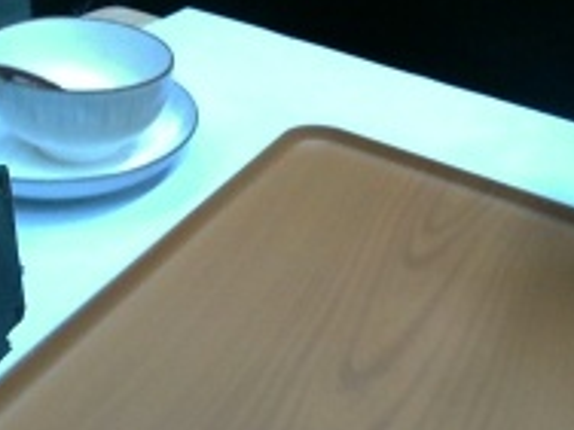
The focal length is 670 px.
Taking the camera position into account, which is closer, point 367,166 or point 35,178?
point 35,178

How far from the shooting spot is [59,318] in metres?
0.32

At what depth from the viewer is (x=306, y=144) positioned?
19.04 inches

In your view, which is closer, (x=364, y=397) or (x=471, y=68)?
(x=364, y=397)

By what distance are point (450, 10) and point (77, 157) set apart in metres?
0.87

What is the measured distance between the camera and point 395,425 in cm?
29.2

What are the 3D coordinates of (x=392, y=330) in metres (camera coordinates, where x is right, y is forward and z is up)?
(0.053, 0.339, -0.058)

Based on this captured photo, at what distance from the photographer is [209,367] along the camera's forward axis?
0.997 ft

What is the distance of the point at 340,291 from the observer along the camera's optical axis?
35.9 centimetres

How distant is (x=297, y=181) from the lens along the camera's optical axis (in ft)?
1.45

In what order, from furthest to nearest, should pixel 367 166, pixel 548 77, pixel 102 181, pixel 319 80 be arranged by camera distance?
pixel 548 77
pixel 319 80
pixel 367 166
pixel 102 181

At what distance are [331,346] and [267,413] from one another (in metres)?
0.05

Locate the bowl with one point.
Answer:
(77, 80)

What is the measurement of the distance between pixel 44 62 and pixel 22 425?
0.25 meters

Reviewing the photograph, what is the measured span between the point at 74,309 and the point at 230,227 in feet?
0.34

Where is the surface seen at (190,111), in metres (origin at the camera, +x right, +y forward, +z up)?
(-0.066, 0.452, 0.072)

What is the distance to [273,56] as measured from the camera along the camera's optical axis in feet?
2.06

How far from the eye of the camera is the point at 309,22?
4.306 ft

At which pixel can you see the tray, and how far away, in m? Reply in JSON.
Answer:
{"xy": [361, 340], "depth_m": 0.331}
